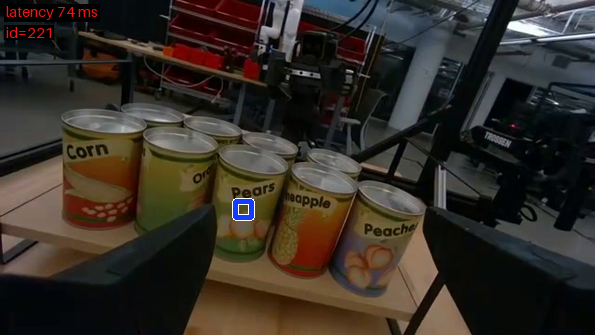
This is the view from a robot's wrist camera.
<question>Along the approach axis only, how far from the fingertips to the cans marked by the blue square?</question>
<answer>approx. 0.141 metres</answer>
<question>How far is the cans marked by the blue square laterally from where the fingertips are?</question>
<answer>0.060 metres left</answer>
